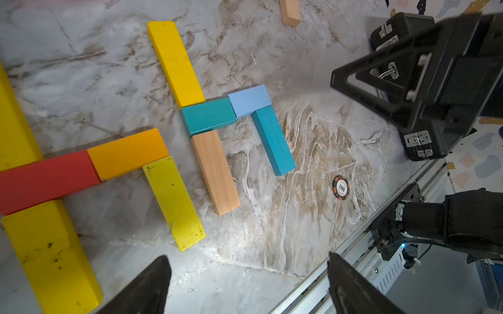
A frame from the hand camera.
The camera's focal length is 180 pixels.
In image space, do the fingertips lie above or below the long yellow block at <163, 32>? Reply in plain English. The fingertips appear below the long yellow block at <163, 32> in the 2D image.
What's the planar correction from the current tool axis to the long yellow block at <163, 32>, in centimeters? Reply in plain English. The sideways and vertical offset from the gripper's axis to the long yellow block at <163, 32> is 9.3 cm to the left and 12.1 cm up.
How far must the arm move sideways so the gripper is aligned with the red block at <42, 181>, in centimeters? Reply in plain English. The lateral offset of the red block at <42, 181> from the gripper fingertips is 16.2 cm to the left.
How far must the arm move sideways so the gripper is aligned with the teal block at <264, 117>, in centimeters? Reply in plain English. The lateral offset of the teal block at <264, 117> from the gripper fingertips is 2.2 cm to the right.
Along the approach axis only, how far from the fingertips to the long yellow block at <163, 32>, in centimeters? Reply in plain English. Only counting the approach direction, the long yellow block at <163, 32> is forward of the fingertip plane by 17.2 cm.
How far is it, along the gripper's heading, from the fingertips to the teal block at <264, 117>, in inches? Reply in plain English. The approach-axis offset between the TCP and the teal block at <264, 117> is 7.0 in.
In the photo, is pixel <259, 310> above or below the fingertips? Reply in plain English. In the photo, pixel <259, 310> is below the fingertips.
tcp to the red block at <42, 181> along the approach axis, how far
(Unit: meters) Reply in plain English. The along-axis distance from the fingertips to the red block at <42, 181> works out to 0.056 m.
